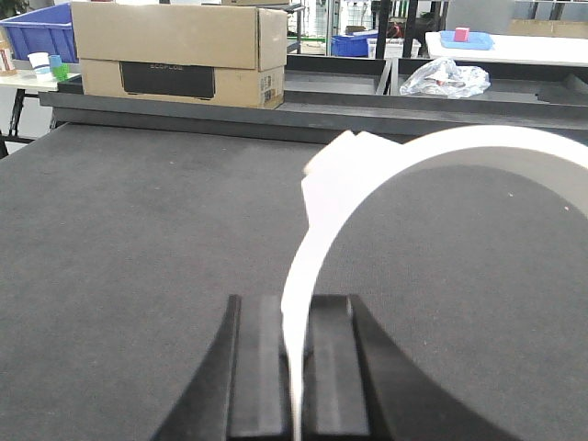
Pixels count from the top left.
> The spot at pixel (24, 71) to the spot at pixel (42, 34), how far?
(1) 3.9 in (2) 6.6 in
2
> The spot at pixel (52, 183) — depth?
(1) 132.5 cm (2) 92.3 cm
2
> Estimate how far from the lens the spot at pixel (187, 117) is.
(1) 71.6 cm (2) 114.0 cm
2
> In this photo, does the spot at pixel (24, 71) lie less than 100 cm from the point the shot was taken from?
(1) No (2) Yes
1
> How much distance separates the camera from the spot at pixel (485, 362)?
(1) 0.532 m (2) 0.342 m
1
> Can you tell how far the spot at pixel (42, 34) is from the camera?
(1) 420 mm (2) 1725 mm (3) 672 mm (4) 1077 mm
2
